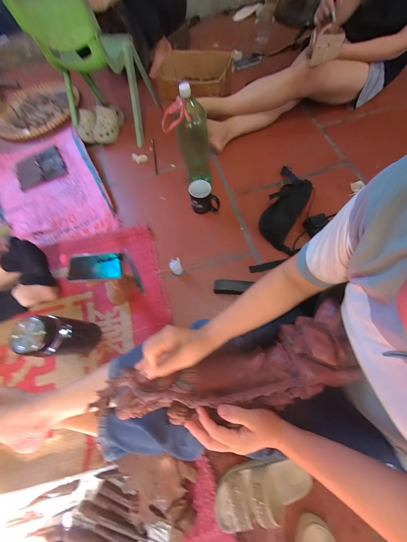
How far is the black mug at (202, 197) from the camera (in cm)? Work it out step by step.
Edges: (199, 179), (207, 213)
True size ≈ 13.4 cm
Apparent size = √((207 − 199)² + (213 − 179)²) = 35 px
Focal length ≈ 190 px
Distance = focal length × true size ÷ apparent size = 190 × 13.4 ÷ 35 = 72.7 cm
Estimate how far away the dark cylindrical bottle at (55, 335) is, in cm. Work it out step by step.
Edges: (10, 335), (102, 335)
True size ≈ 24.7 cm
Apparent size = 102 − 10 = 92 px
Distance = focal length × true size ÷ apparent size = 190 × 24.7 ÷ 92 = 51.0 cm
